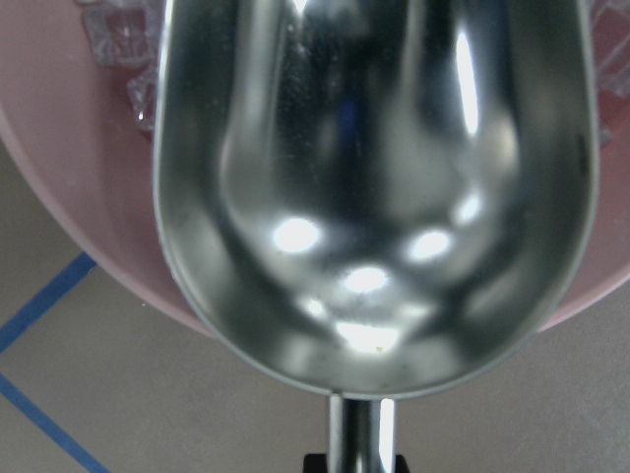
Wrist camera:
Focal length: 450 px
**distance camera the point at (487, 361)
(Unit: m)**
Depth: 0.110 m.

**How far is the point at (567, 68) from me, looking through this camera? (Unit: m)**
The camera is 0.113 m from the point at (567, 68).

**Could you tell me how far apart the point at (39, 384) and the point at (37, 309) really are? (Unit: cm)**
4.6 cm or so.

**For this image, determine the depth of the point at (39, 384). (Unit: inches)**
Around 9.9 in.

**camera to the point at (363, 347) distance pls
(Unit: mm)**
Approximately 114 mm.

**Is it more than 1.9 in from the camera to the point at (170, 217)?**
yes

